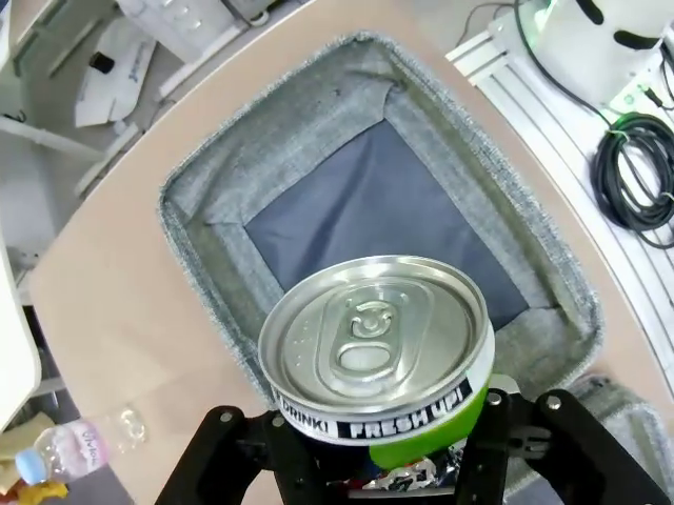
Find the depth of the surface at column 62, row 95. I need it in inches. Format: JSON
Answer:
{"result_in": 68.9}
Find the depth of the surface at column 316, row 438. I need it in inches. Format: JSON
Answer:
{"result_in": 3.5}
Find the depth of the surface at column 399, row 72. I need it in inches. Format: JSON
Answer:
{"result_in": 11.2}
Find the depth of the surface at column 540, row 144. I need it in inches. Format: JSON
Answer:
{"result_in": 17.1}
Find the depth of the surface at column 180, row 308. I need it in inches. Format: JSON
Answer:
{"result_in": 14.4}
